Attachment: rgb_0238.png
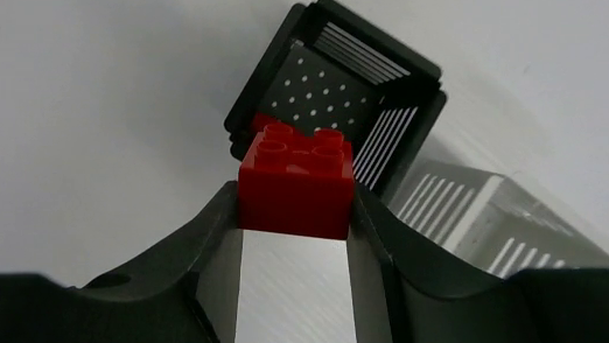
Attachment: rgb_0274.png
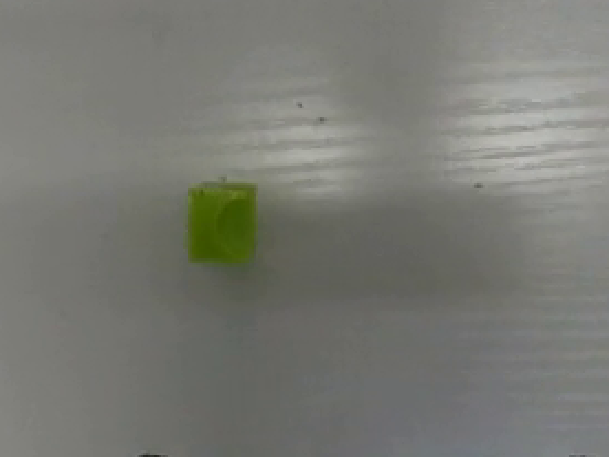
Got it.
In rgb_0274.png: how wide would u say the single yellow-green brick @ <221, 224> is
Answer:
0.6 in
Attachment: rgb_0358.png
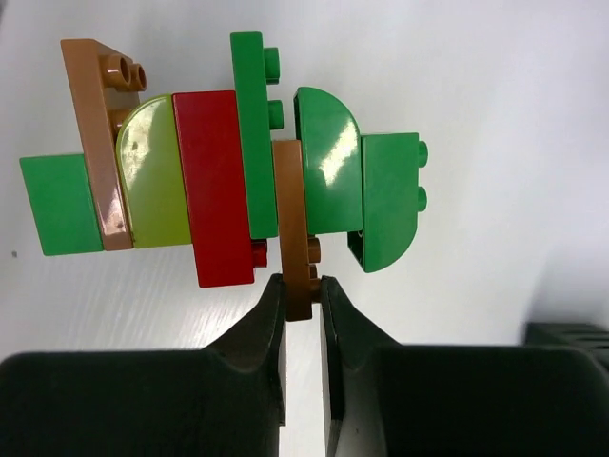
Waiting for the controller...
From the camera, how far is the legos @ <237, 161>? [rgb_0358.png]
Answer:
4.6 in
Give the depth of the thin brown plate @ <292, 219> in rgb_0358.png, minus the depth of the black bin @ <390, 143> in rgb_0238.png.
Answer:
-4.8 in
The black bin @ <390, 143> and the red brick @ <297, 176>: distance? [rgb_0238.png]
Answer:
5.2 in
